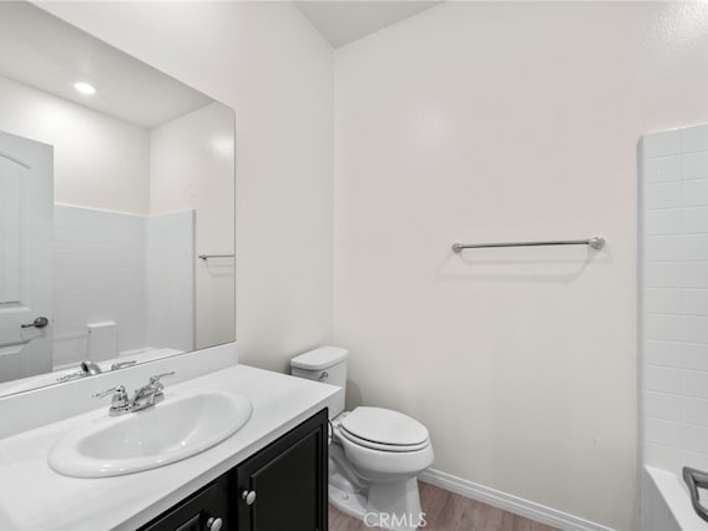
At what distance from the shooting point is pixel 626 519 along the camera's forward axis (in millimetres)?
1423

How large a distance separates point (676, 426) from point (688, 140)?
1054 mm

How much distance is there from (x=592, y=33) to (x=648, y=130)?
49cm

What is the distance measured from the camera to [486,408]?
5.52 ft

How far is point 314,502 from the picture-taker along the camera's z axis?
107cm

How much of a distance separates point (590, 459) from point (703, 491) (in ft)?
1.12

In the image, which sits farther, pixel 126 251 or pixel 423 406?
pixel 423 406

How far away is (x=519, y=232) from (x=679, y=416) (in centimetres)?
89

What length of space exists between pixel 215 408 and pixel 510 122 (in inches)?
68.2

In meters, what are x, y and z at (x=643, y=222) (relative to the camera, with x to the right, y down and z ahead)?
(1.12, -0.17, 1.36)

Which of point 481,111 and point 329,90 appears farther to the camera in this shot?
point 329,90

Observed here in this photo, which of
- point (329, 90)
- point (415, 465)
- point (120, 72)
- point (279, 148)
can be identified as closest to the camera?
point (120, 72)

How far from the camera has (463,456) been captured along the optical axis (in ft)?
5.69

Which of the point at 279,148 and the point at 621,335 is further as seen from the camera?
the point at 279,148

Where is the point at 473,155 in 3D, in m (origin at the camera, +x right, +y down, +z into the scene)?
(0.59, -0.55, 1.71)

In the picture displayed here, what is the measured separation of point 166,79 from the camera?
1165mm

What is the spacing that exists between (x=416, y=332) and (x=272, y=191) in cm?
106

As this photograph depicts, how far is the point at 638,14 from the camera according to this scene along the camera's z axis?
139cm

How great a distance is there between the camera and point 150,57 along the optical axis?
1.13 m

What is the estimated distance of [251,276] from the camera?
1.52 meters

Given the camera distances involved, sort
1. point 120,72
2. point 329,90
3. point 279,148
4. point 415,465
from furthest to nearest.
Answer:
point 329,90, point 279,148, point 415,465, point 120,72

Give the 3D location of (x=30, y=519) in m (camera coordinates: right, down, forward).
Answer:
(-0.52, 0.41, 0.52)

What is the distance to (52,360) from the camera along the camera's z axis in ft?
2.89
